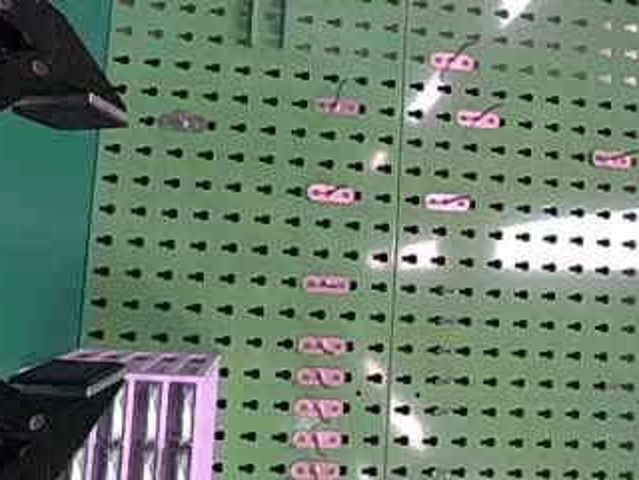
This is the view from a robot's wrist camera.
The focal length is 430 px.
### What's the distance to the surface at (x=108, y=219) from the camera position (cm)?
67.4 cm

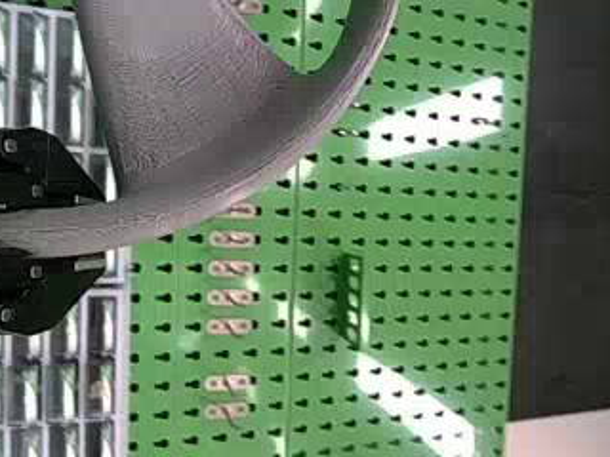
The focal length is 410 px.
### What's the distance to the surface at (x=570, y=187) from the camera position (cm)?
101.7 cm

